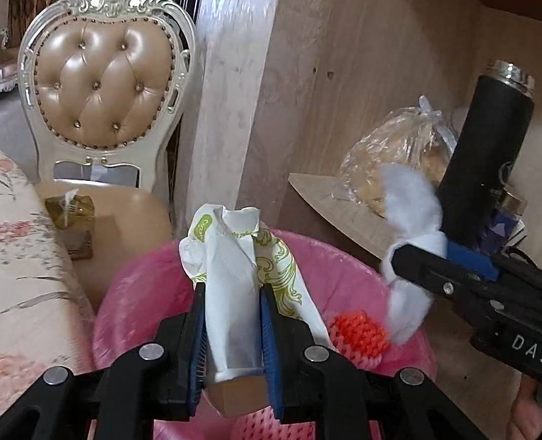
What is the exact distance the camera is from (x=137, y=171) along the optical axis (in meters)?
0.857

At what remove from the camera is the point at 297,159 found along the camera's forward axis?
0.402 metres

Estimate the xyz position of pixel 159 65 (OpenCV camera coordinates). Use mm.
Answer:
(-289, -418, 723)

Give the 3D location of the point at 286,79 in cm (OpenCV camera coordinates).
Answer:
(2.2, -16.9, 34.9)

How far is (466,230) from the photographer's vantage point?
10.38 inches

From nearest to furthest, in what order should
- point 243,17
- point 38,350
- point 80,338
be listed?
1. point 38,350
2. point 80,338
3. point 243,17

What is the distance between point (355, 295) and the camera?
0.292m

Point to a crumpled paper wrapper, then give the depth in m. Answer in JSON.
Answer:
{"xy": [236, 288], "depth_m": 0.107}

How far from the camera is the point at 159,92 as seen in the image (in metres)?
0.761

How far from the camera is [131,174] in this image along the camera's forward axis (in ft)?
2.811

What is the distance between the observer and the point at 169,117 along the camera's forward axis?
797mm

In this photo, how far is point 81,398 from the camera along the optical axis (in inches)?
2.25

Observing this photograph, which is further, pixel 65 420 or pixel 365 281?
pixel 365 281

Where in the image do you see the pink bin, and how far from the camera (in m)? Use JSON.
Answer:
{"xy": [139, 288], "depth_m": 0.199}

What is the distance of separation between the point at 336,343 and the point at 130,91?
0.792 meters

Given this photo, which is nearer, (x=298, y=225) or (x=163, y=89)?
(x=298, y=225)

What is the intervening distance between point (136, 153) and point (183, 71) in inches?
10.83

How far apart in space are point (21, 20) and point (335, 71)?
5.799 metres

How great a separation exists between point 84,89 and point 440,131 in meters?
0.828
